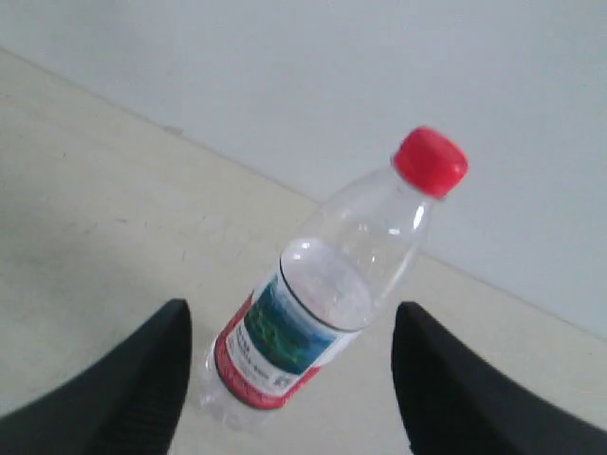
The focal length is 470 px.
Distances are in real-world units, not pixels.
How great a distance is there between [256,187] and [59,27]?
0.768 ft

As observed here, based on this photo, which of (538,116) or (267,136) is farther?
(267,136)

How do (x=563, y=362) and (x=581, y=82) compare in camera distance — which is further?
(x=563, y=362)

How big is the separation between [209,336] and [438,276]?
0.243 meters

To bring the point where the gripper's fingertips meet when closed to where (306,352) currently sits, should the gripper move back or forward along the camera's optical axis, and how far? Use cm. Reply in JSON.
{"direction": "forward", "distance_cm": 10.9}

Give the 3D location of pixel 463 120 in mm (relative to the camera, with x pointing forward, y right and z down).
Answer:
(372, 128, -69)

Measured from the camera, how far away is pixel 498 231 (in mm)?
439

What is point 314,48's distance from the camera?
37.0cm

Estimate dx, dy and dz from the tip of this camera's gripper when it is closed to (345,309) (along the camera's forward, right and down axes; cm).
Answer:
(9.0, 2.0, 1.4)

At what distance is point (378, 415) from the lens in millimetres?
368

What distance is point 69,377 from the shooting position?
31.9cm

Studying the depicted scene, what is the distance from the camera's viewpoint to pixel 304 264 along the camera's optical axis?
0.693ft

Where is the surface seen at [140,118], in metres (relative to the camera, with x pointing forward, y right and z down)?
(0.489, -0.168, -0.094)

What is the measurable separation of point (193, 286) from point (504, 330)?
11.90 inches

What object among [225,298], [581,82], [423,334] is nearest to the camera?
[423,334]

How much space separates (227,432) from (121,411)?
0.947 ft

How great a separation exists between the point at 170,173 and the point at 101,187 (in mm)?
64

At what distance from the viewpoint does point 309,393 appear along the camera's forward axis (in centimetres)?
36.2

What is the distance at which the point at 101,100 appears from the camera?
490 mm

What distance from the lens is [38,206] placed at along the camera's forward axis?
39.4 centimetres

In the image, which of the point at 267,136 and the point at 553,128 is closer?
the point at 553,128

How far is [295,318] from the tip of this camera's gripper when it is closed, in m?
0.099

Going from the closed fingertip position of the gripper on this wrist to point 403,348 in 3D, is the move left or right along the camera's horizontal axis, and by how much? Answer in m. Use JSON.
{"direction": "right", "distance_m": 0.024}

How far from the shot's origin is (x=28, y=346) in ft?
1.064

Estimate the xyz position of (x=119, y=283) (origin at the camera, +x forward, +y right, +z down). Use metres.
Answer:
(0.372, -0.144, 0.060)

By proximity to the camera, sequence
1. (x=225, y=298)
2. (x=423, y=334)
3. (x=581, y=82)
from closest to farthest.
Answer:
(x=423, y=334), (x=581, y=82), (x=225, y=298)

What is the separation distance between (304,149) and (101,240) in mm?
196
